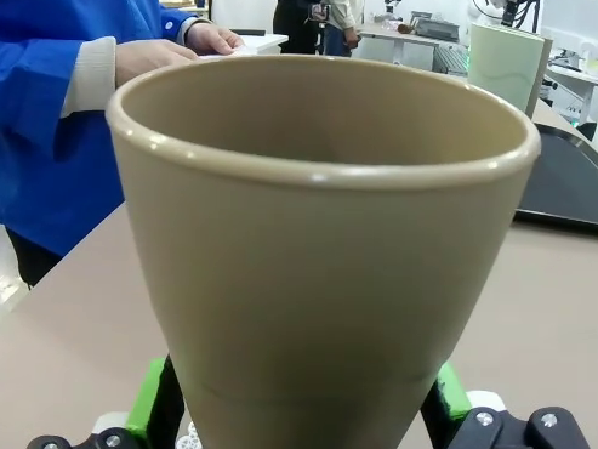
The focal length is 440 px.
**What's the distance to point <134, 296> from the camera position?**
I'd say 10.3 inches.

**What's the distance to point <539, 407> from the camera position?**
I'd say 7.8 inches.

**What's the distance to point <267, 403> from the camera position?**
I'd say 3.0 inches.

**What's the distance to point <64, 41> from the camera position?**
I'd say 15.5 inches.

